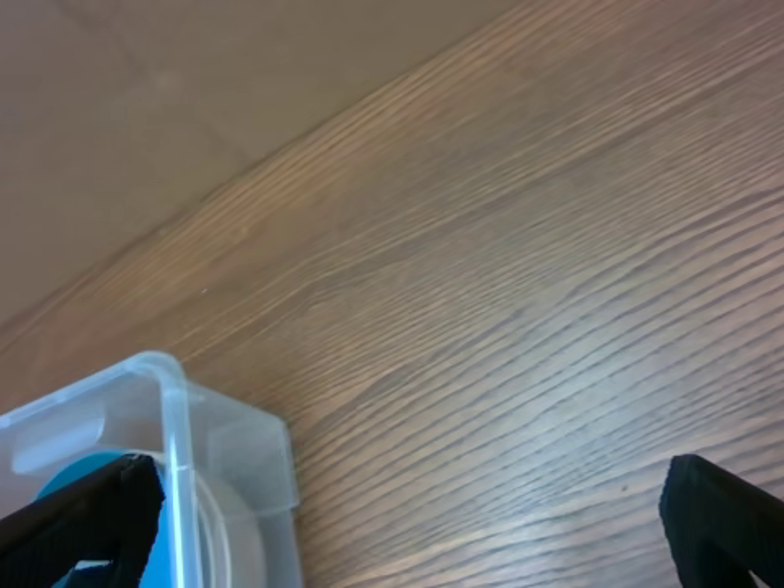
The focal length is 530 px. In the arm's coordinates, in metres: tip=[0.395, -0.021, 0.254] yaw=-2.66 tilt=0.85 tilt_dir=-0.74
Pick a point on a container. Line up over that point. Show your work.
Container: at (134, 409)
Going straight down, the gripper lands at: (560, 486)
Offset right in the picture ≈ -0.256 m
Offset up in the picture ≈ 0.046 m
Picture right, in the arm's axes = (cos(yaw), sin(yaw)) = (cos(-2.66), sin(-2.66)) = (-0.886, -0.463)
Picture up, in the arm's axes = (-sin(yaw), cos(yaw)) = (0.463, -0.886)
Move = offset right × picture right + offset up × picture up = -0.256 × (-0.886, -0.463) + 0.046 × (0.463, -0.886) = (0.248, 0.078) m
Goal = tip + move = (0.395, -0.021) + (0.248, 0.078) = (0.643, 0.057) m
Length of the move = √(0.248² + 0.078²) = 0.260 m
Lined up before the move (within 0.02 m)? 0.260 ≥ 0.02, so no
